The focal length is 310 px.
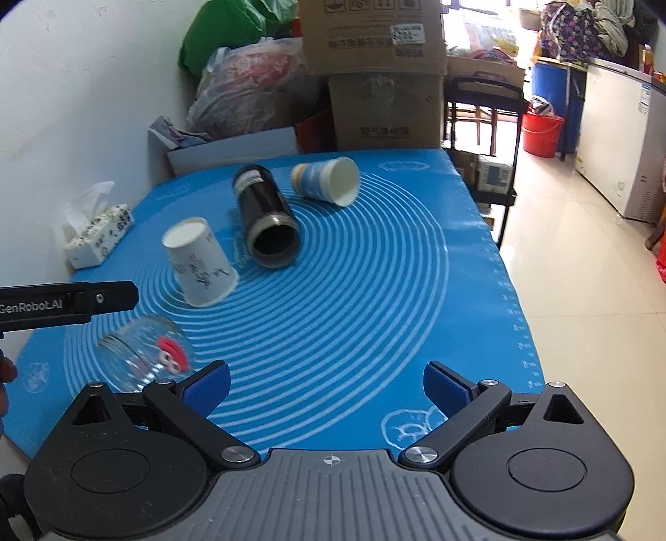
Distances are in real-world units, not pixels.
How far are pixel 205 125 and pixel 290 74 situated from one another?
0.790ft

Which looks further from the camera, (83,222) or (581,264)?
(581,264)

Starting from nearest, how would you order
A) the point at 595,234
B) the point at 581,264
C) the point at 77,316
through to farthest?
the point at 77,316 → the point at 581,264 → the point at 595,234

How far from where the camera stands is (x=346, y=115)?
0.610 meters

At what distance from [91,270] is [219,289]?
0.323m

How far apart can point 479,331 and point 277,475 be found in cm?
24.4

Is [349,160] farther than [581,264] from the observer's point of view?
No

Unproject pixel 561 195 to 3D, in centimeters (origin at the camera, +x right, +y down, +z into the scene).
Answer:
(124.6, -52.9, 129.8)

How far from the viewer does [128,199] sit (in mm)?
582

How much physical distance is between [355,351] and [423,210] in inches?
9.47

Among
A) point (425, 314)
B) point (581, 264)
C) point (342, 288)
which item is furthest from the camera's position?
point (581, 264)

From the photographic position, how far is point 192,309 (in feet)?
1.041

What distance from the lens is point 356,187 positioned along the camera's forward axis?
0.438 m

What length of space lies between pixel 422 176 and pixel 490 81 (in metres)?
0.336

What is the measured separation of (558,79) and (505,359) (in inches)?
91.53

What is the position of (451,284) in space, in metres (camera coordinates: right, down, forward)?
(0.119, -0.008, 0.296)

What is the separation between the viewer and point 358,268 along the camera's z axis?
0.331 metres

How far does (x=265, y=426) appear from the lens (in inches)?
8.45

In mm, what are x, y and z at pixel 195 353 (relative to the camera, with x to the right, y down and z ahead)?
(-131, 58, 273)

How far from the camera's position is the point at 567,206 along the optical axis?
122.1 cm

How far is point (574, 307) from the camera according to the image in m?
0.798

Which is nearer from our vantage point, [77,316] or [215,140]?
[77,316]

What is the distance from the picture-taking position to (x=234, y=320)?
299mm
